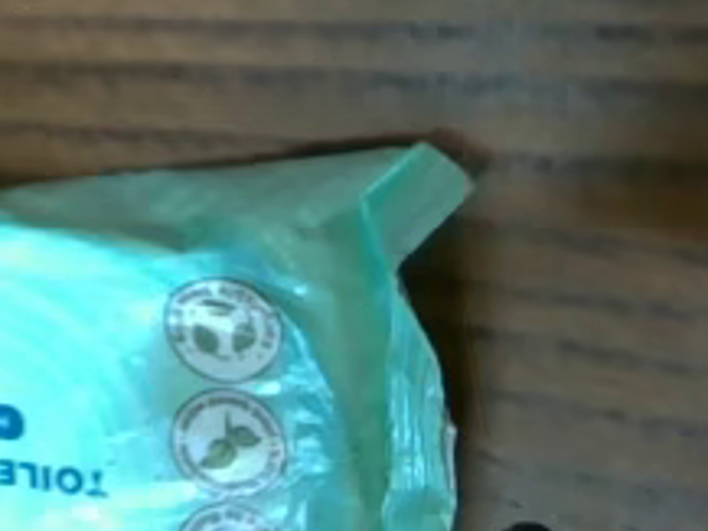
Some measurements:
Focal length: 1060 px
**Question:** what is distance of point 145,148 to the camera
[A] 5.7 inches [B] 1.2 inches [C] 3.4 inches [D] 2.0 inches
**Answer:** A

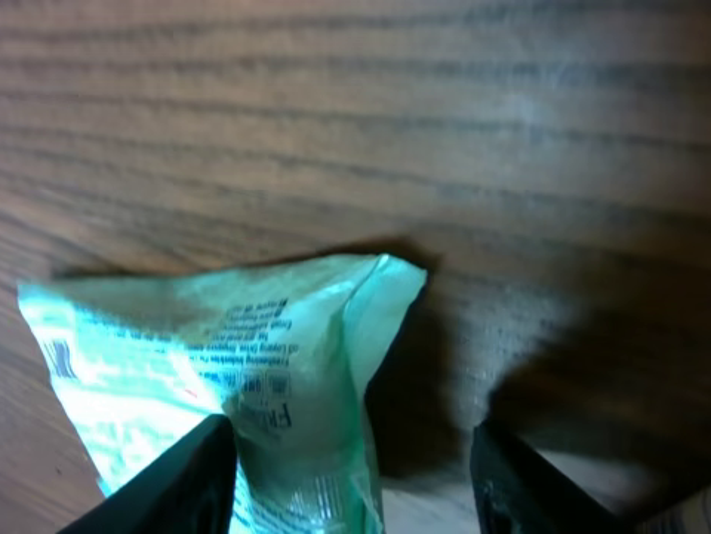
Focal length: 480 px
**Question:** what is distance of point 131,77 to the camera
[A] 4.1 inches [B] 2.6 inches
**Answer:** A

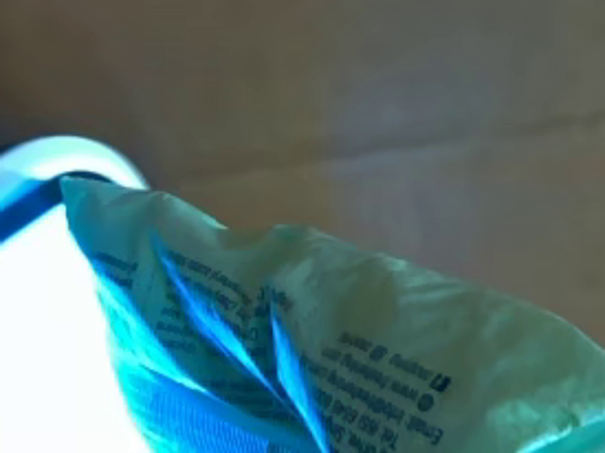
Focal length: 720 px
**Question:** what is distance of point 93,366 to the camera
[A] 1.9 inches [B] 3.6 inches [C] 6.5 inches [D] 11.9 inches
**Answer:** C

